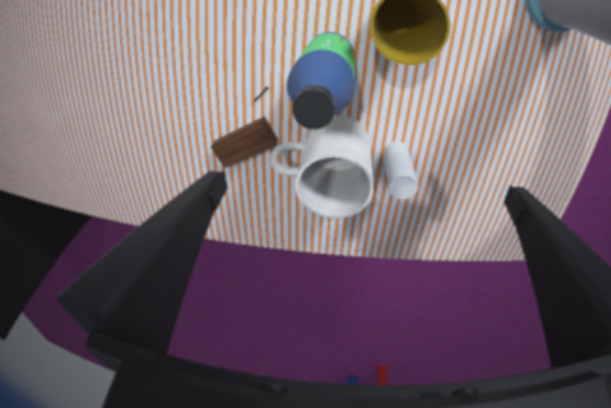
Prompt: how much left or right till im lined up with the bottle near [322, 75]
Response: left 1.4 inches

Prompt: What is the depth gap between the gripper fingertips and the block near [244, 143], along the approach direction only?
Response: 10.3 inches

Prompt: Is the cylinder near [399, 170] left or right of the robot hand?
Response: right

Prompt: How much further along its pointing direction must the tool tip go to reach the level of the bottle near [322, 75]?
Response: 5.7 inches

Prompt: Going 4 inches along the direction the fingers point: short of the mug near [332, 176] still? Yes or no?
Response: yes

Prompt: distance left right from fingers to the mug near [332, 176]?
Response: left 1.7 inches

